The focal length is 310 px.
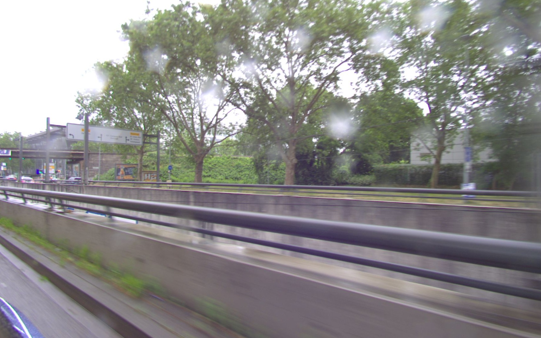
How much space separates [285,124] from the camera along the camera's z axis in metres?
29.8

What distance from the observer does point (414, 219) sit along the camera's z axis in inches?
355

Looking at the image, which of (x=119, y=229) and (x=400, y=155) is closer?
(x=119, y=229)

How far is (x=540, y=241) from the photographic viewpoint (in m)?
7.26

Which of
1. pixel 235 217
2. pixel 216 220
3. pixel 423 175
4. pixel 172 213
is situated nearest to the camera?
pixel 235 217

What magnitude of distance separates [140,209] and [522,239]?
1882cm

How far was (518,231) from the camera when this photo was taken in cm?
753

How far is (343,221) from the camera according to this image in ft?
34.3

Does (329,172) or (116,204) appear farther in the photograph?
(329,172)

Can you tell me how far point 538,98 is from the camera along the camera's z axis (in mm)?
26345

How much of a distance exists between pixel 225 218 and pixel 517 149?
2380cm

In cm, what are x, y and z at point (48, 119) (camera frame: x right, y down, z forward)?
(-2431, -527, 3320)

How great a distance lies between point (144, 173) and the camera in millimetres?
54272

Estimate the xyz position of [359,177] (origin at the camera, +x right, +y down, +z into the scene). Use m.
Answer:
(12.64, 1.22, 44.27)

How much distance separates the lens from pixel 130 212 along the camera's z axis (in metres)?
20.3

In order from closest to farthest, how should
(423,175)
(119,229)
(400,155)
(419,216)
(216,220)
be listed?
(419,216), (216,220), (119,229), (423,175), (400,155)

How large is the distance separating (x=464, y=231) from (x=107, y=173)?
203 feet

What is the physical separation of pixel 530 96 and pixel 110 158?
216 ft

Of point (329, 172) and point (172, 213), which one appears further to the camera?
point (329, 172)

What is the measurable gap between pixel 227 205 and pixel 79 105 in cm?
4168

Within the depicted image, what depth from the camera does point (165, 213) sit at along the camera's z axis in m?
17.5

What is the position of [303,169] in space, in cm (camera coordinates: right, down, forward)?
(466, 13, 4371)

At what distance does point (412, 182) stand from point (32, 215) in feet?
130
